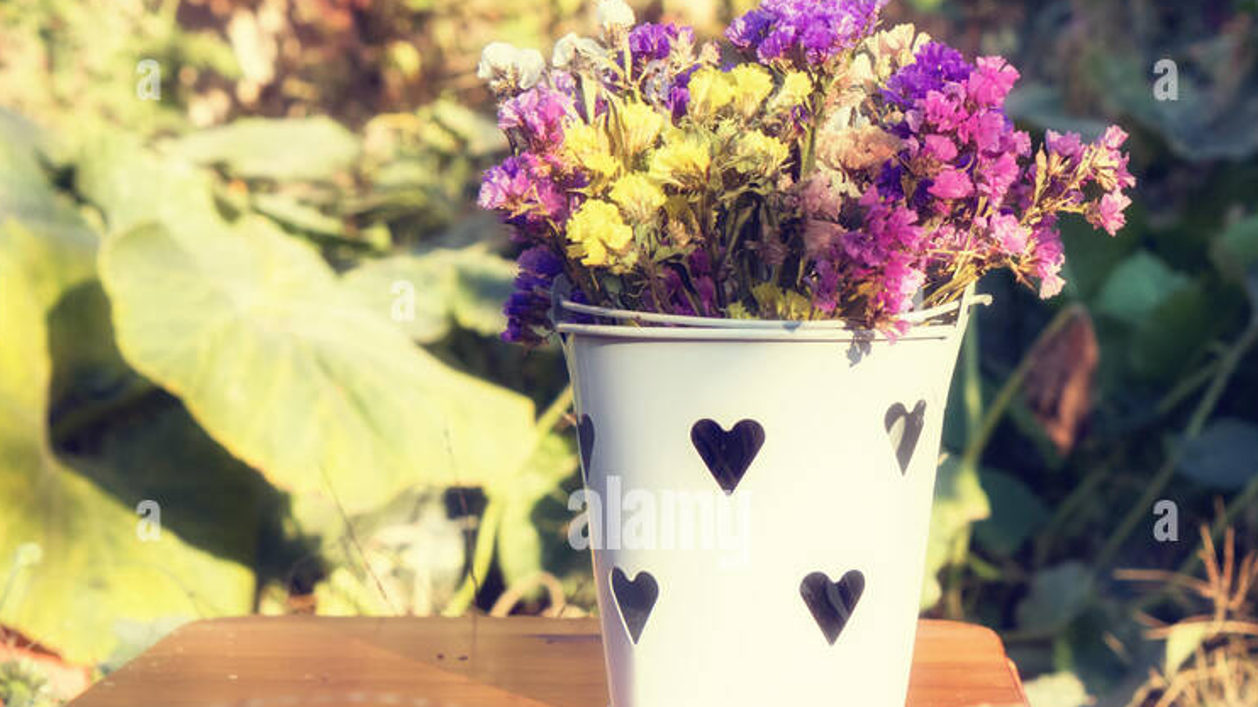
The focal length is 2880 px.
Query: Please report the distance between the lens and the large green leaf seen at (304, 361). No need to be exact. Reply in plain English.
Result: The distance from the camera to the large green leaf seen at (304, 361) comes out to 138 cm.
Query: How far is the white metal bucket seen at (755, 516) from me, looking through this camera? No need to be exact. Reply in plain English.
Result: The distance from the camera to the white metal bucket seen at (755, 516) comes out to 88 cm.
